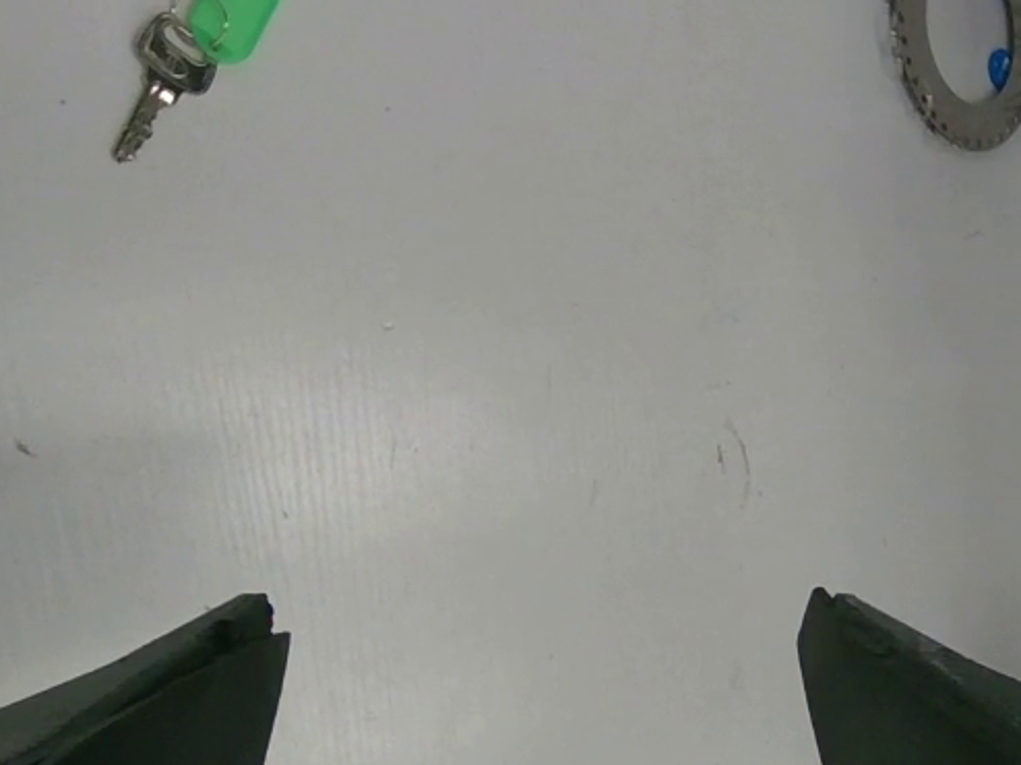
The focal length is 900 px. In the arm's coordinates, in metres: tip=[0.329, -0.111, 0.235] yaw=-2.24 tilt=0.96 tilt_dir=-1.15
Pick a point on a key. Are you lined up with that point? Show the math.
Key: at (178, 71)
Where the gripper would land if it went straight down: (233, 522)
Error right in the image: about -0.017 m
Error up in the image: about 0.156 m
Image right, in the arm's axes = (cos(yaw), sin(yaw)) = (cos(-2.24), sin(-2.24)) = (-0.620, -0.784)
Image up, in the arm's axes = (-sin(yaw), cos(yaw)) = (0.784, -0.620)
Move = error right * image right + error up * image up = -0.017 * (-0.620, -0.784) + 0.156 * (0.784, -0.620) = (0.133, -0.083) m
New position = tip + move = (0.329, -0.111) + (0.133, -0.083) = (0.462, -0.194) m
Length of the move = sqrt(0.133^2 + (-0.083)^2) = 0.157 m
Lined up (within 0.02 m)? 0.157 >= 0.02, so no
